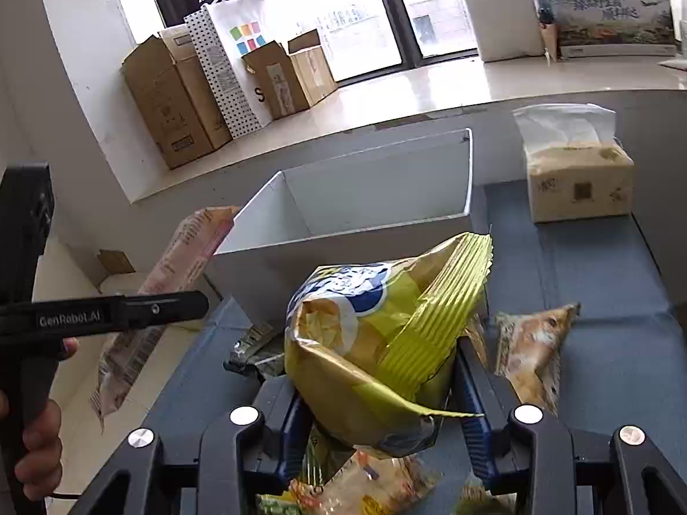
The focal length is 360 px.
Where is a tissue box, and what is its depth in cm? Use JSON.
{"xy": [575, 182], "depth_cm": 37.0}
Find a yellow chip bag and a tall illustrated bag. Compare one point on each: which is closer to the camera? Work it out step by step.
Yellow chip bag: at (371, 334), depth: about 9.0 cm
Tall illustrated bag: at (225, 29), depth: about 75.0 cm
Comparison: 9.0 < 75.0
Closer to the camera: yellow chip bag
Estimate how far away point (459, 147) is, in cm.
43.4
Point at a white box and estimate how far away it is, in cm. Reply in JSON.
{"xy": [394, 200], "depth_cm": 49.9}
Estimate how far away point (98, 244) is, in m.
1.058
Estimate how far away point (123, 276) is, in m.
1.082
